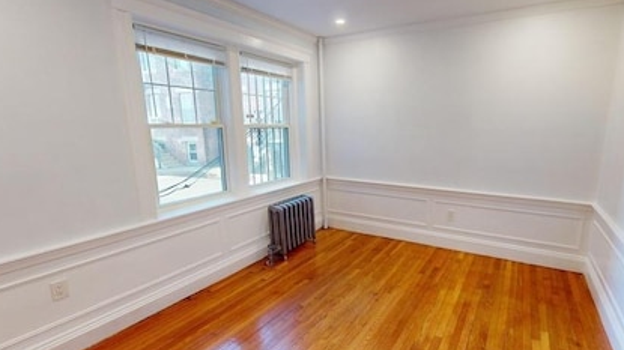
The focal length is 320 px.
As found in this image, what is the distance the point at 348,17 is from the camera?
3155mm

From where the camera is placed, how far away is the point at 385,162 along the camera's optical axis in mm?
3769

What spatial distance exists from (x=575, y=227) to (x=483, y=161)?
1042mm

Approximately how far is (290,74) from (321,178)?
4.34 feet

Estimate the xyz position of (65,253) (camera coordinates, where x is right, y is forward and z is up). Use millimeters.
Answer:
(-1398, 2163, -466)

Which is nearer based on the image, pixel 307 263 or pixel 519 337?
pixel 519 337

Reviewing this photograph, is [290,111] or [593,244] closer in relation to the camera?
[593,244]

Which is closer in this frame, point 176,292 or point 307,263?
point 176,292

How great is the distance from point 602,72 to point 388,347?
2.83 meters

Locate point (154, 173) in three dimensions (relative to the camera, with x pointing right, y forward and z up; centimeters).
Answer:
(-109, 258, 1)

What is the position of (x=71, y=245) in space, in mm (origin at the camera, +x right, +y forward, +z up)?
(-1372, 2172, -424)

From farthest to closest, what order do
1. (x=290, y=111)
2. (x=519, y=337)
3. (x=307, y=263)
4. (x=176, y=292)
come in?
(x=290, y=111) → (x=307, y=263) → (x=176, y=292) → (x=519, y=337)

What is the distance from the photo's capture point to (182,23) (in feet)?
8.58

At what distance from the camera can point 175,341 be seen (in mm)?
2274

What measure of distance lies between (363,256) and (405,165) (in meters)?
1.14

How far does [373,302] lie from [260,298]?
3.03 ft

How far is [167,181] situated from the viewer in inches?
112

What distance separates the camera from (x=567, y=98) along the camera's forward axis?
2.56 meters

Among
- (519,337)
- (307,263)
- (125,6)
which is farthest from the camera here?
(307,263)

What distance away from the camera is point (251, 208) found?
11.0 ft

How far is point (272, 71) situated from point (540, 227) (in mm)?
3211

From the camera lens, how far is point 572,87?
2527mm

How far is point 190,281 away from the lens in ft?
9.32
